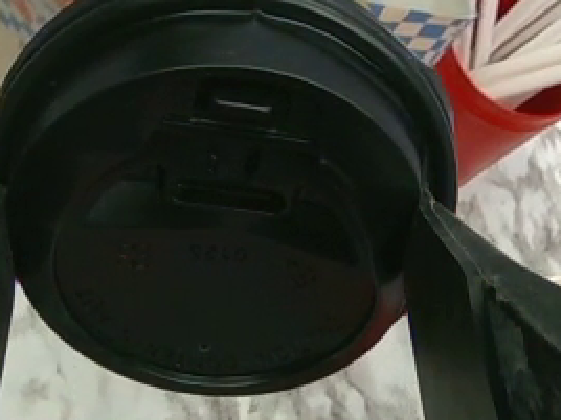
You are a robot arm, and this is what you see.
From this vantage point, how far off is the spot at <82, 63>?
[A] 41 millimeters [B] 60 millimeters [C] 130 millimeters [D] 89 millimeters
[C] 130 millimeters
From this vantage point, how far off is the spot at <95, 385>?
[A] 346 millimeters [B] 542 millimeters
[B] 542 millimeters
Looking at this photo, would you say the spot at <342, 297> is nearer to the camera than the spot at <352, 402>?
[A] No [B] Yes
[B] Yes
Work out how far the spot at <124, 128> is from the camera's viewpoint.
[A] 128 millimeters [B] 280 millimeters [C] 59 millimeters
[A] 128 millimeters
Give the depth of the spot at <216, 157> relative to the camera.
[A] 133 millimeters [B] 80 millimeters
[A] 133 millimeters
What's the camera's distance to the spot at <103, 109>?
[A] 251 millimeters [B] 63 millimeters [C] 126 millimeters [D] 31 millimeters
[C] 126 millimeters
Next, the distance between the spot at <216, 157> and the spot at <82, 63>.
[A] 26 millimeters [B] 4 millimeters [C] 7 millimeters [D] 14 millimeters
[A] 26 millimeters
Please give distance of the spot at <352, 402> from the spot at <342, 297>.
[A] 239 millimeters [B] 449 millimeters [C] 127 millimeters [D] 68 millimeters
[B] 449 millimeters
